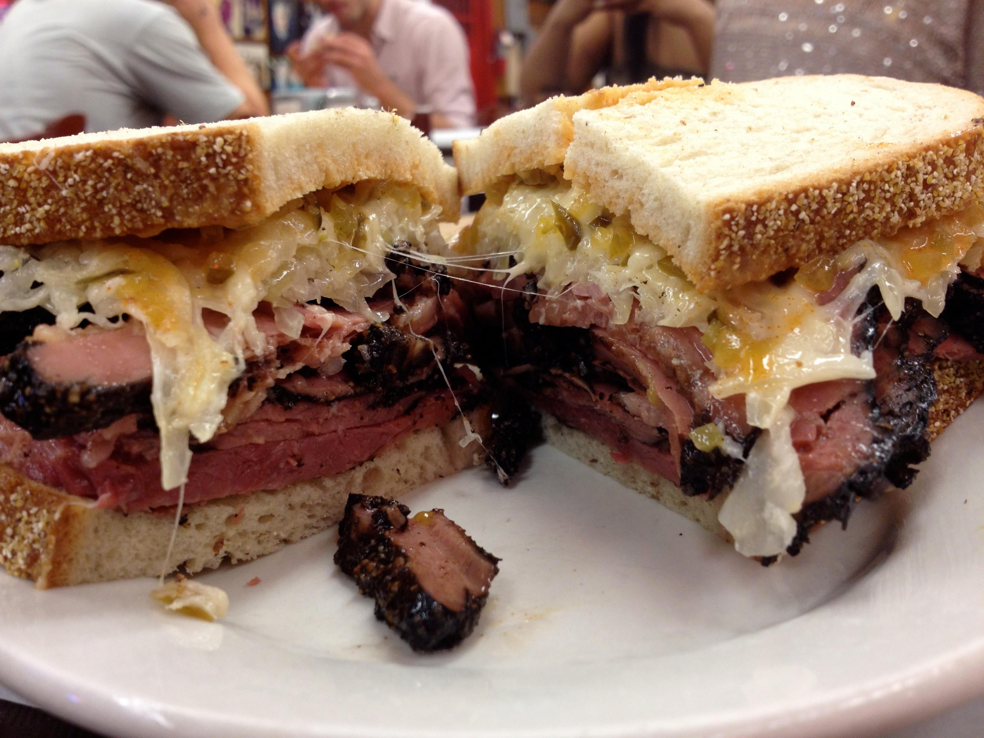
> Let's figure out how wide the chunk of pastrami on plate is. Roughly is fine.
About 2 centimetres
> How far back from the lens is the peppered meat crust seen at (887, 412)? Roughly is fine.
About 17 centimetres
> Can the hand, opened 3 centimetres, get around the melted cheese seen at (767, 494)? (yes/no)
Yes
